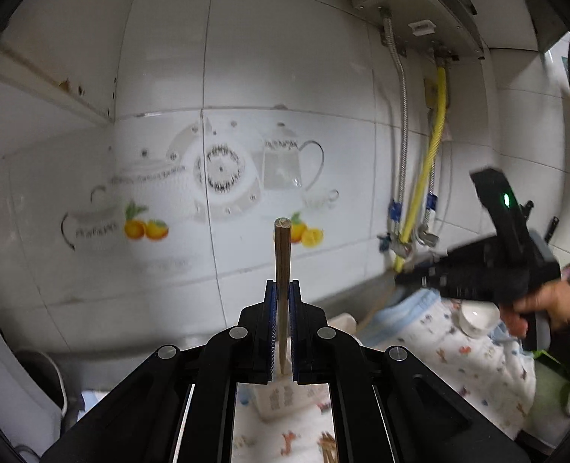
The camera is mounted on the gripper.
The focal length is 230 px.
point column 158, row 268 depth value ... 0.300m.
camera-to-point column 471, row 141 distance ... 0.458m.
sensor-to-point column 338, row 265 distance ... 0.468m.
range to point column 305, row 41 ... 0.292m.
